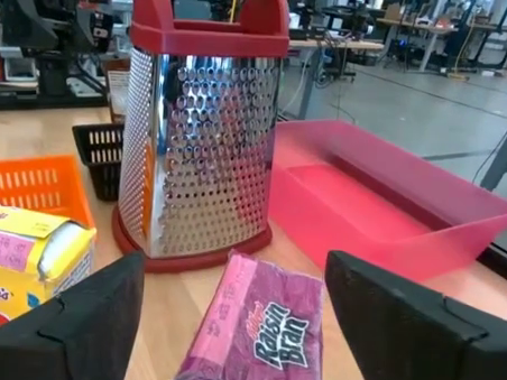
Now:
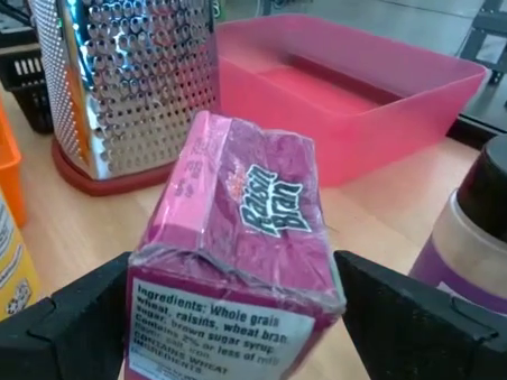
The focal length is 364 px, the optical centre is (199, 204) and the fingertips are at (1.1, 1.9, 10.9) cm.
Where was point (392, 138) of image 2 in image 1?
[423, 260]
